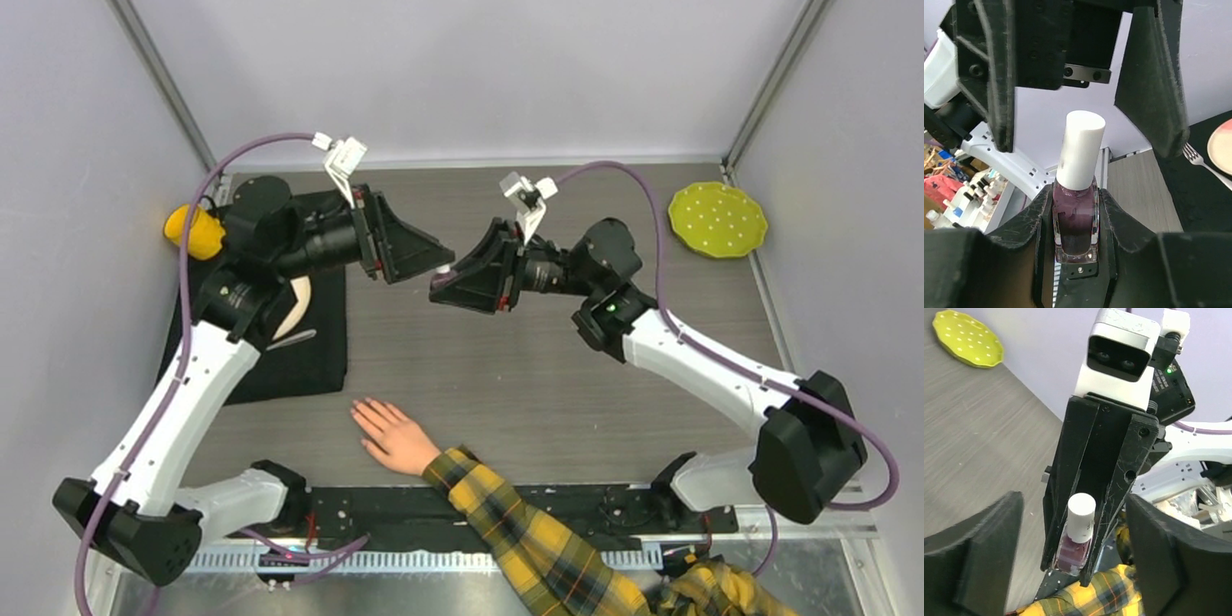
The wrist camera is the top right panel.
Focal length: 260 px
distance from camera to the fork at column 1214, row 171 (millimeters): 543
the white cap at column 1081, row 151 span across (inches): 0.6
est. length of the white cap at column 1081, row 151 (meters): 0.033
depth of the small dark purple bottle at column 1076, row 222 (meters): 0.112
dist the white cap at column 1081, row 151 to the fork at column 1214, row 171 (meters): 0.519
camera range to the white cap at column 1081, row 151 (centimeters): 10.1
